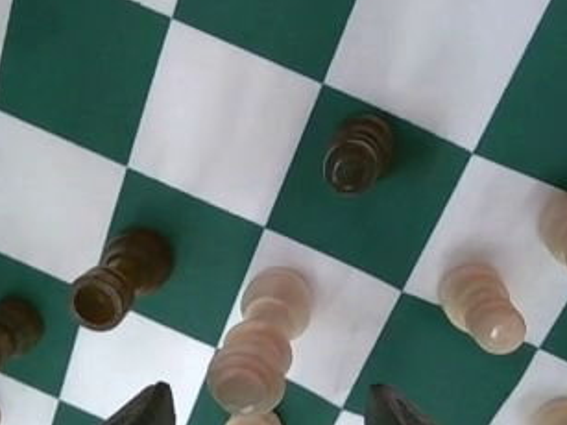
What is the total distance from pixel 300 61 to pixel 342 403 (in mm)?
87

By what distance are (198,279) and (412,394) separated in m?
0.063

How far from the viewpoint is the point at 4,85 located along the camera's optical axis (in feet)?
0.590

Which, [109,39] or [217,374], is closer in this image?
[217,374]

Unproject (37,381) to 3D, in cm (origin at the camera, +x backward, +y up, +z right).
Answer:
(-20.4, -4.9, -7.1)

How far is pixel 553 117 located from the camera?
0.160 meters

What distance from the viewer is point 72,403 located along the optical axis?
0.204m

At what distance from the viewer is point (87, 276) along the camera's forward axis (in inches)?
6.21

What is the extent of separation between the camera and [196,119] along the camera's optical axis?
0.174 metres

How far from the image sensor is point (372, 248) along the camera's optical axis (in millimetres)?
175

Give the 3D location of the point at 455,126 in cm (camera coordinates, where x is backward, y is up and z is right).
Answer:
(-16.4, 1.9, 3.8)

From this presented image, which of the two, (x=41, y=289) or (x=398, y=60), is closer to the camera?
(x=398, y=60)

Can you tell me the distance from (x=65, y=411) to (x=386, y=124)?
123 mm

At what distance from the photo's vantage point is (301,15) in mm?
163

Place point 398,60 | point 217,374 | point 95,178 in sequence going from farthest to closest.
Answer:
point 95,178, point 398,60, point 217,374

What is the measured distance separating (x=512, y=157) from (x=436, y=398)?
64 mm

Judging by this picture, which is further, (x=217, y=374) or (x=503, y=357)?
(x=503, y=357)

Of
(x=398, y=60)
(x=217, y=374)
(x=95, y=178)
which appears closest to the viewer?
(x=217, y=374)

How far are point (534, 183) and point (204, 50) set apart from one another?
0.080 m

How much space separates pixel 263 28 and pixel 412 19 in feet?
0.107

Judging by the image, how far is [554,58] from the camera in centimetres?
15.6

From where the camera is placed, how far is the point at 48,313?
0.196 m

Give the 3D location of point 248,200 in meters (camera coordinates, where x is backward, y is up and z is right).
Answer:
(-0.177, 0.002, -0.008)
